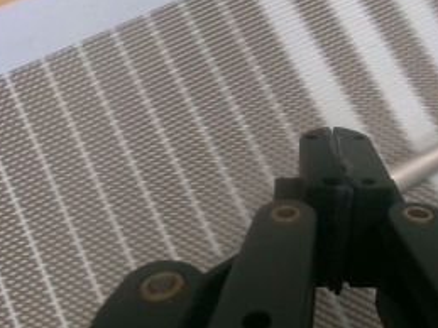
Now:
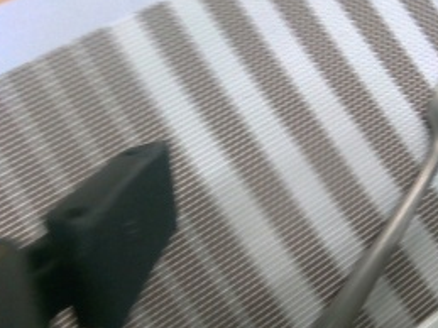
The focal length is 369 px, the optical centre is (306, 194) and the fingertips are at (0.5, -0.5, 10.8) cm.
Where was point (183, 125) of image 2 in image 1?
[308, 64]
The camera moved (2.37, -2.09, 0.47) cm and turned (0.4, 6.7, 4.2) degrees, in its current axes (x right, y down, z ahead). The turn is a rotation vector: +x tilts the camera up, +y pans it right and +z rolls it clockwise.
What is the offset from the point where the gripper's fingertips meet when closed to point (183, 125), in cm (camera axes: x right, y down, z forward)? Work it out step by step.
Match in image 1: (308, 64)
Lens distortion: small
With the camera's turn undone = (308, 64) rotated by (-0.4, -6.7, -4.2) degrees = (255, 68)
Parallax in x = 255 - 183 = 72 px
Pixels from centre = 255 - 306 = -51 px
Depth = (focal length · move right - pixels from centre · move ahead) / parallax = (369 · 2.37 - (-51) · 0.47) / 72 = (874.53 - (-23.97)) / 72 = 898.5 / 72 = 12.5 cm
Right of the camera = (x - centre x) · depth / focal length = (183 - 306) · 12.5 / 369 = -4.2 cm
Down from the camera = (y - centre y) · depth / focal length = (125 - 194) · 12.5 / 369 = -2.3 cm
Offset = (right, down, depth) - fingertips = (-4.2, -2.3, 12.5) - (0.5, -0.5, 10.8) = (-4.7, -1.8, 1.7) cm
Between the fingers? no
